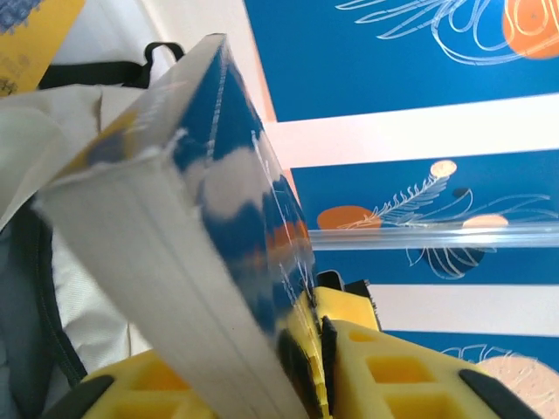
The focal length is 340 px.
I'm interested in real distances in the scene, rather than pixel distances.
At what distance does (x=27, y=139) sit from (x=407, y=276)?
31.82 inches

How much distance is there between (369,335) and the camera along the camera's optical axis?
79mm

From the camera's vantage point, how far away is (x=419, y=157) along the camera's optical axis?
2.187 feet

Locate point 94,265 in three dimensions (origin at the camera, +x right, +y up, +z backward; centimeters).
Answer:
(-2.3, -0.7, -4.3)

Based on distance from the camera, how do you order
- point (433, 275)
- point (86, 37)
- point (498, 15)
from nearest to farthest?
point (86, 37), point (498, 15), point (433, 275)

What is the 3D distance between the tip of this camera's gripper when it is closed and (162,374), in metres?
0.037

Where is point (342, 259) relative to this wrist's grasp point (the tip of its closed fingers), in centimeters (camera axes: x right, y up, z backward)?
(16.3, -9.8, -80.7)

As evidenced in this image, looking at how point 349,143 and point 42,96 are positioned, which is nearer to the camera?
point 42,96

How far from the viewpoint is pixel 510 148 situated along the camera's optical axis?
2.049ft

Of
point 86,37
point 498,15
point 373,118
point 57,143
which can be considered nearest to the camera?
point 57,143

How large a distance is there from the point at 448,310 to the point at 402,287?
0.359 ft

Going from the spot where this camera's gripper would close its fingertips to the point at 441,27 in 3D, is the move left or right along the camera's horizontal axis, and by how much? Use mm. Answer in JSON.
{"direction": "right", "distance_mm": 218}

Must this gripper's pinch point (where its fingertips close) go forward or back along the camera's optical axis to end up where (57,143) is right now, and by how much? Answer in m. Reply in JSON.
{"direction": "forward", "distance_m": 0.128}

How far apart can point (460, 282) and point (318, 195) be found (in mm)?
391

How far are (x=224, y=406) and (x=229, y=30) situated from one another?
0.525 meters

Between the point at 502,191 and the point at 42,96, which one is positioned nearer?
the point at 42,96

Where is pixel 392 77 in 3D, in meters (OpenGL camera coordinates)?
(0.175, 0.204, -0.530)

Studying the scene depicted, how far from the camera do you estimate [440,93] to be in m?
0.547

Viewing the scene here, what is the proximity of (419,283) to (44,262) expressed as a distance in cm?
79.8

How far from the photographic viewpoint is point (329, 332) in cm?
8.7

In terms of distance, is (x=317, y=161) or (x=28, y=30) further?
(x=317, y=161)

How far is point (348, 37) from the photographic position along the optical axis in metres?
0.484

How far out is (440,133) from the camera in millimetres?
614

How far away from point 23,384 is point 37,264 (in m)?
0.106

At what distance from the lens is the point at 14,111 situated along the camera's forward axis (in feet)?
0.725

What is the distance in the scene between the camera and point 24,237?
20.3cm

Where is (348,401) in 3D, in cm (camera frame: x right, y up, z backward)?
(1.3, -3.6, -6.4)
